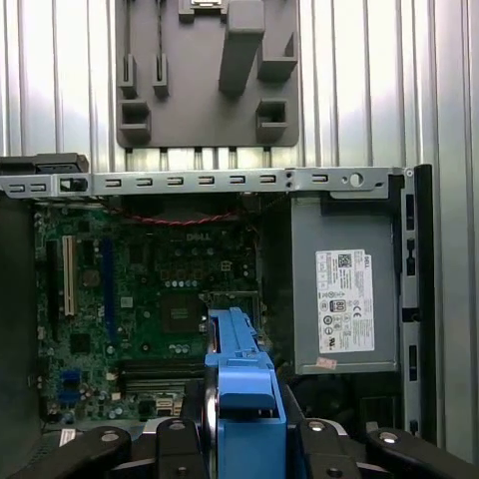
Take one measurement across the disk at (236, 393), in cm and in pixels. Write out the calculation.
Real size ≈ 2.5 cm
Edges: (206, 393), (281, 393)
Apparent size = 281 - 206 = 75 px
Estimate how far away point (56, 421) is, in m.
0.437
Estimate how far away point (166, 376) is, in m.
0.436
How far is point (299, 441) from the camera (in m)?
0.106
